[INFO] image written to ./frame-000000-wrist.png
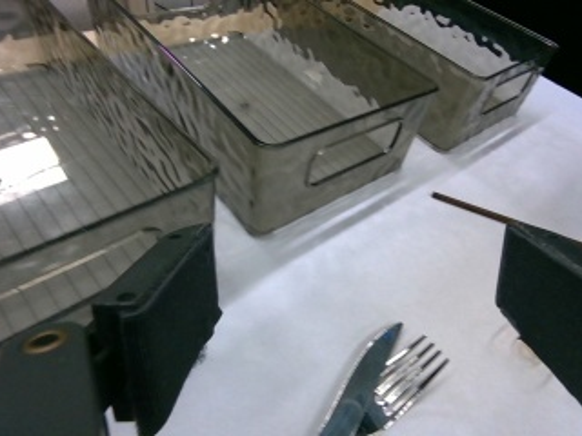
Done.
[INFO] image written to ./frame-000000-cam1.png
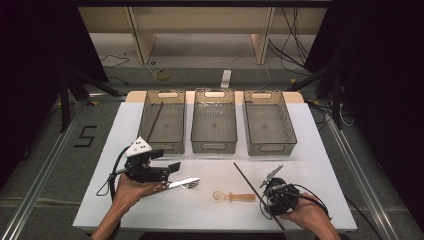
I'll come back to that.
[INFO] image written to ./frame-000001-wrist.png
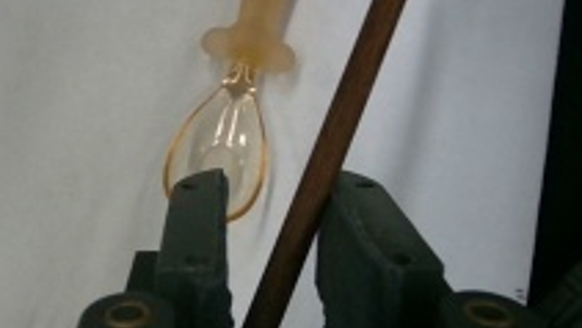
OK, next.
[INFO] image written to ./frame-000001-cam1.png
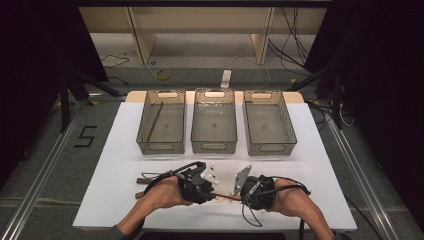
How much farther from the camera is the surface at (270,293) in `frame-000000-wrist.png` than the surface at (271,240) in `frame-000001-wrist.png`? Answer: 6.4 cm
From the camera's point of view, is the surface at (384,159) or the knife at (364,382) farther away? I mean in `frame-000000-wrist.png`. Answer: The surface at (384,159)
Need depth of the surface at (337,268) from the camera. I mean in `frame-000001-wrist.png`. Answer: ~9.2 cm
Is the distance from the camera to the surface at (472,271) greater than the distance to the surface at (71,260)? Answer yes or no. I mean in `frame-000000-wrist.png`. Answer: Yes
